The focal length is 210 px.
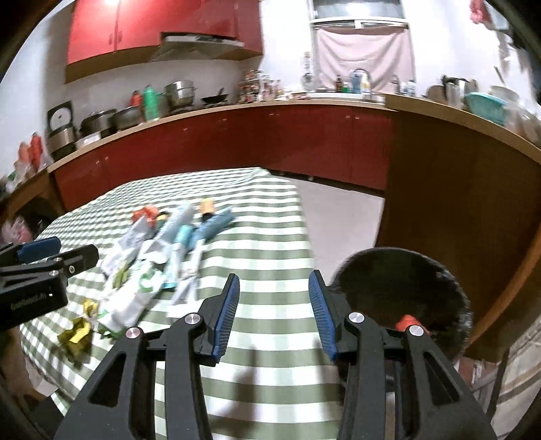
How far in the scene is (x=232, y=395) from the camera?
0.106 meters

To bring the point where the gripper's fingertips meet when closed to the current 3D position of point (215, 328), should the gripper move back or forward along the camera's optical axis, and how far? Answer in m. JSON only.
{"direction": "back", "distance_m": 0.056}

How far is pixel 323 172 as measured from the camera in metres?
1.804

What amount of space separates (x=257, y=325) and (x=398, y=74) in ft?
7.645

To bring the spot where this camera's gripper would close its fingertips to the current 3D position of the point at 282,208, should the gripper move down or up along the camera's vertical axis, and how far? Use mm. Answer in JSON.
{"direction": "up", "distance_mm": 66}

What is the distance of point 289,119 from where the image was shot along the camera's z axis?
169.0 cm

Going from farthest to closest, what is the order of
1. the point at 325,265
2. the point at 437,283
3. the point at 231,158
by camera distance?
the point at 231,158, the point at 325,265, the point at 437,283

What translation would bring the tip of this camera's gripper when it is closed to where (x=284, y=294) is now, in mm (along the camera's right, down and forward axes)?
(8, 23, 52)

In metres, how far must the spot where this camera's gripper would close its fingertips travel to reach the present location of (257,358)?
0.060

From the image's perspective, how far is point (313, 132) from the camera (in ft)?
5.375

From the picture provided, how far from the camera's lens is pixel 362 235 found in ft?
4.014

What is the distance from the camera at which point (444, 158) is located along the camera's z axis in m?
0.373

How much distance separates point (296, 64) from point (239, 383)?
256.6 centimetres

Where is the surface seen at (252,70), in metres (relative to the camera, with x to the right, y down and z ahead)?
(-0.259, -1.899, 1.976)

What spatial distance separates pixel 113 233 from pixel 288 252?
1.046 ft

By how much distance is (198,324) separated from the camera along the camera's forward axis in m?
0.072

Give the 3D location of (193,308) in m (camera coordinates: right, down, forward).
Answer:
(-0.071, 0.071, 0.165)

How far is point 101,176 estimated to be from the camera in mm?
963

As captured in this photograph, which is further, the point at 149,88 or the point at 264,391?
the point at 149,88

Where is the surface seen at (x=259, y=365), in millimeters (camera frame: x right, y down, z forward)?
(-11, 99, 127)

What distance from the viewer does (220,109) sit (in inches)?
62.39

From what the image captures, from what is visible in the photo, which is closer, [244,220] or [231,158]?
[244,220]

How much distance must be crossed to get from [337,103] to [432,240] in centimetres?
135.0

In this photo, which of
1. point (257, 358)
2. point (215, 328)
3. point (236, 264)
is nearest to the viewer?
point (215, 328)

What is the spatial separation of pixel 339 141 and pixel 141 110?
164.0 cm

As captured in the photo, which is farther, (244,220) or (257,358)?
(244,220)

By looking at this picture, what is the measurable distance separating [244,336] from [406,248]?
23.96 inches
